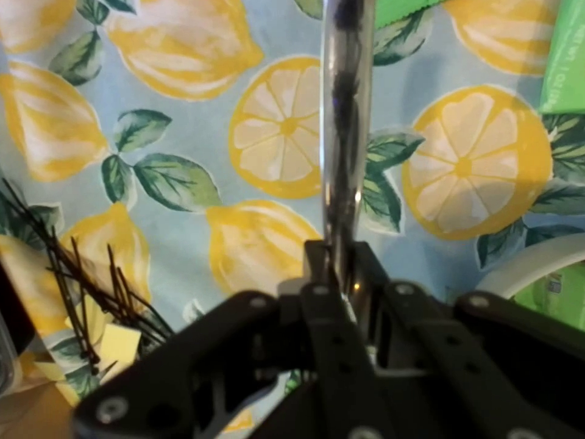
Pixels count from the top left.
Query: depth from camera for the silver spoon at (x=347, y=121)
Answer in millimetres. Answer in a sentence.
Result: The estimated depth of the silver spoon at (x=347, y=121) from the camera is 154 mm.
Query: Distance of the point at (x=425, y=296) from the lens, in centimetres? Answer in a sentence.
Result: In camera coordinates, the point at (x=425, y=296) has a depth of 12.9 cm.
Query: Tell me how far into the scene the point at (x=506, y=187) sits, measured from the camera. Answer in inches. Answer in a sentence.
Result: The distance from the camera to the point at (x=506, y=187) is 9.7 in.
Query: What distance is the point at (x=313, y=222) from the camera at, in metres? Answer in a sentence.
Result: Measured from the camera, the point at (x=313, y=222) is 0.268 m away.
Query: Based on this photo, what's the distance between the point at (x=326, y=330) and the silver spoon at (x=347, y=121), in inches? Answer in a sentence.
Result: Measured in 3D, the distance from the point at (x=326, y=330) to the silver spoon at (x=347, y=121) is 3.1 in.
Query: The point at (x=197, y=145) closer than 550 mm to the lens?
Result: yep
